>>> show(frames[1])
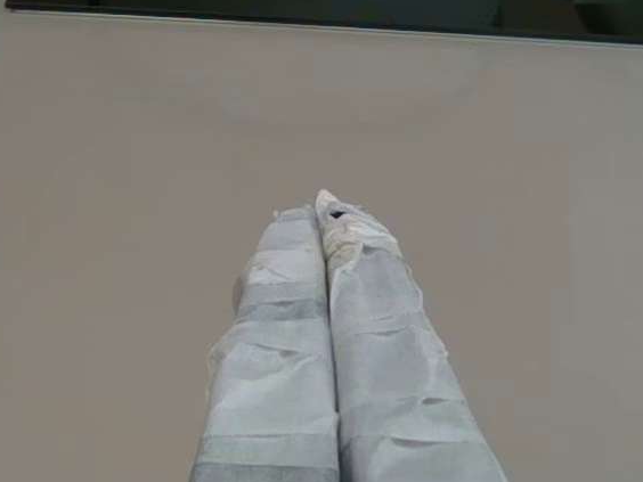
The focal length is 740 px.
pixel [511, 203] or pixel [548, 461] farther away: Pixel [511, 203]
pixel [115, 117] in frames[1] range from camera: 33.5 cm
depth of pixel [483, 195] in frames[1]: 32.3 cm
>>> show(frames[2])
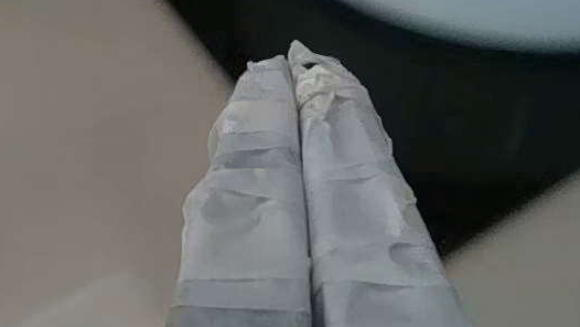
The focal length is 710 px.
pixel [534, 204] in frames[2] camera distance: 29.5 cm
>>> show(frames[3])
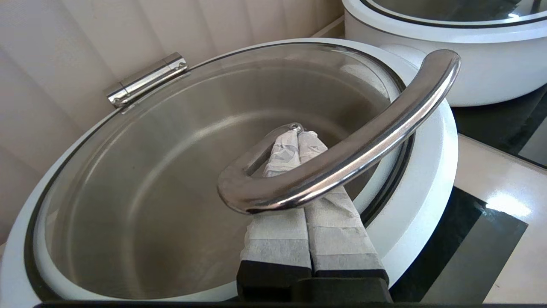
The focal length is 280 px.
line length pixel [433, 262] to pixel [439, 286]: 2.4 cm
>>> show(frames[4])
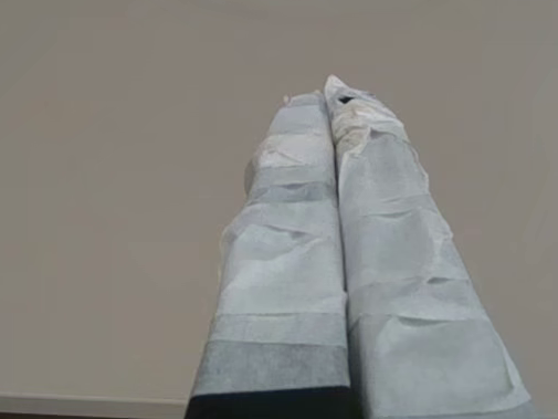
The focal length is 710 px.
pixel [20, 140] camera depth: 28.9 cm
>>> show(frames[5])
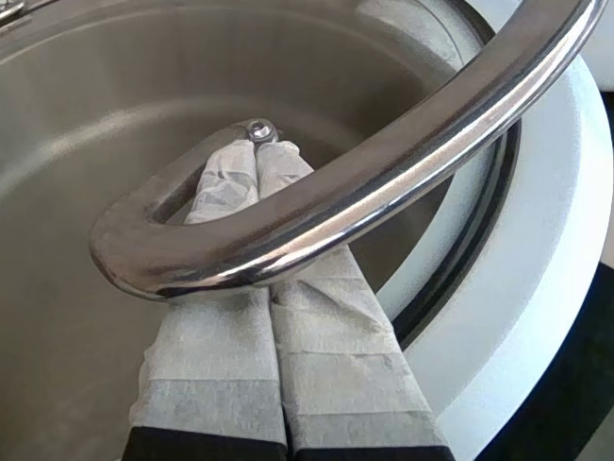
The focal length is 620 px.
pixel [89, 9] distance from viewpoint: 33.5 cm
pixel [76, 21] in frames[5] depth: 33.3 cm
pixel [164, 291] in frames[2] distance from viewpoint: 27.9 cm
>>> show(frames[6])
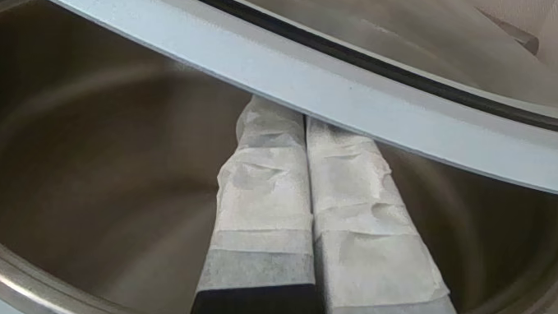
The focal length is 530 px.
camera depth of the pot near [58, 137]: 34.3 cm
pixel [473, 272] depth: 29.1 cm
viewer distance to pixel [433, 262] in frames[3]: 29.1 cm
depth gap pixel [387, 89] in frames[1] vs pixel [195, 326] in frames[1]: 9.4 cm
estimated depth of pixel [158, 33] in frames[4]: 32.3 cm
